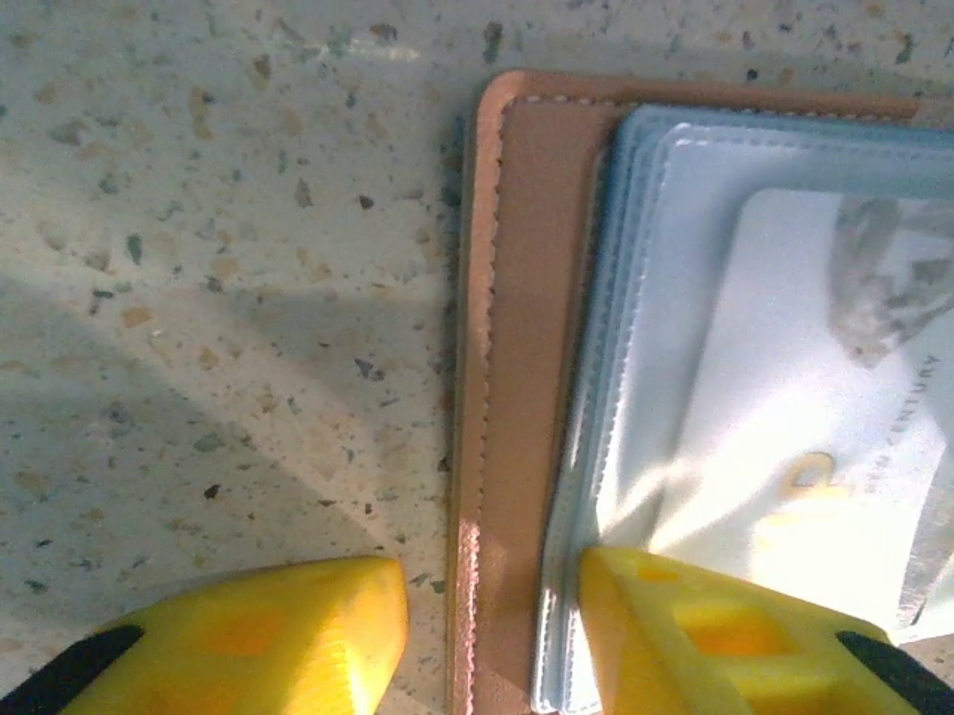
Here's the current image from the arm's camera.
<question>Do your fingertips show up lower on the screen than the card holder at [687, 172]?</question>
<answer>yes</answer>
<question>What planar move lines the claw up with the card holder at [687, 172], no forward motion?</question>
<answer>2.2 cm right and 6.2 cm up</answer>
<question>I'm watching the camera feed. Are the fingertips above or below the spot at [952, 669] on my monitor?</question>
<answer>above</answer>
